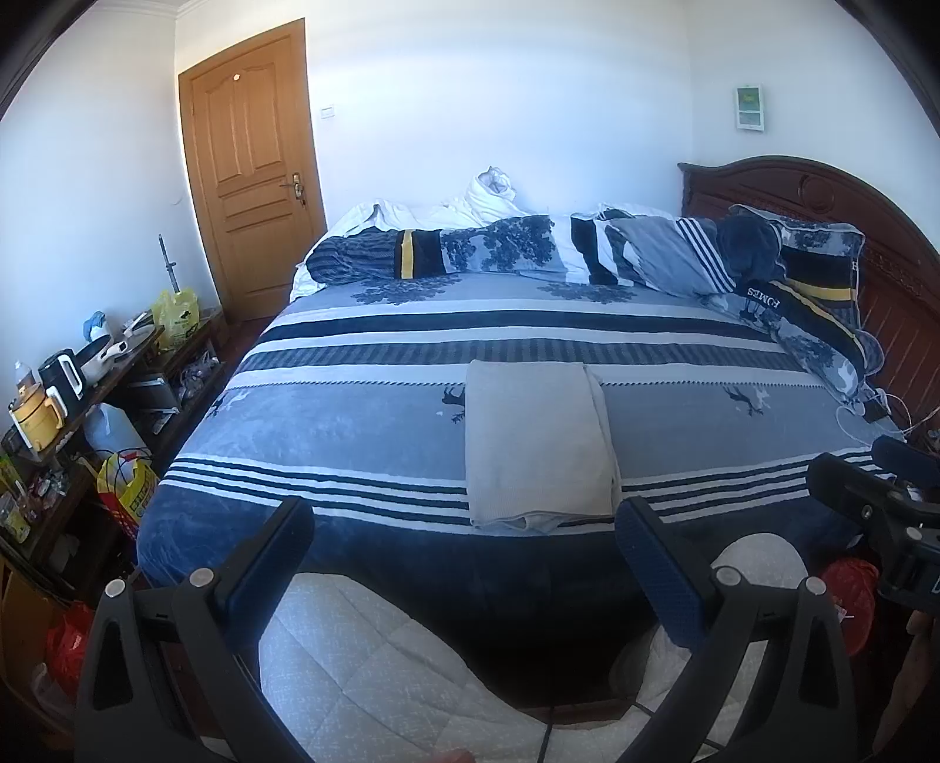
the spot where the folded beige garment near (538, 442) is: what camera-relative move (left/right, up/down, forward/back) gets the wooden door near (253, 171) there?
[a] right by 145.9 centimeters; down by 149.0 centimeters; back by 116.8 centimeters [b] left by 145.9 centimeters; down by 149.0 centimeters; back by 116.8 centimeters [c] left by 145.9 centimeters; up by 149.0 centimeters; back by 116.8 centimeters [d] right by 145.9 centimeters; up by 149.0 centimeters; back by 116.8 centimeters
Answer: [a]
Is the folded beige garment near (538, 442) narrow enough to fit in a gripper that opens to 50 centimeters?
[a] No [b] Yes
Answer: [b]
